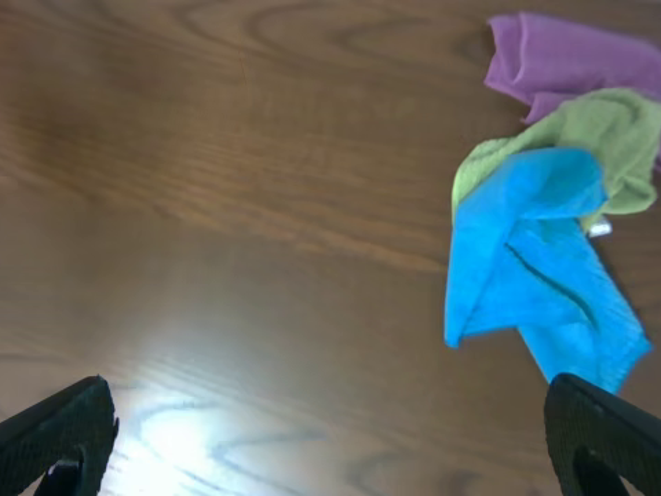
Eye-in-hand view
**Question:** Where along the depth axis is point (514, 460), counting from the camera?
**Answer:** 0.434 meters.

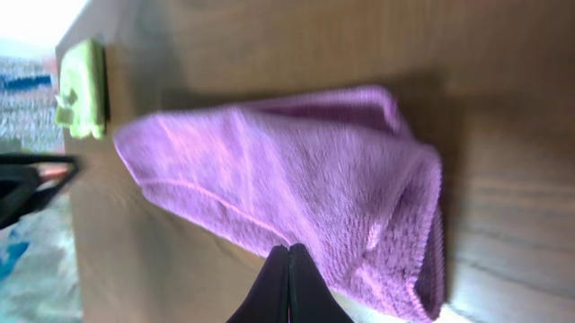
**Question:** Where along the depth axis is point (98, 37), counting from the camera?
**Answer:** 0.478 meters.

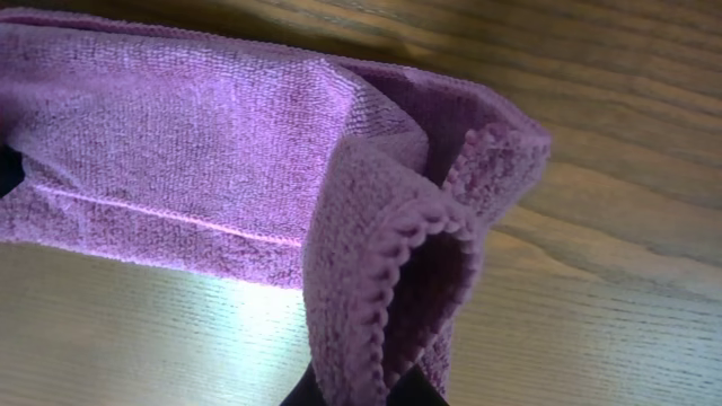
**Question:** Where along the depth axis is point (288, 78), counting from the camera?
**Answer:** 0.135 meters.

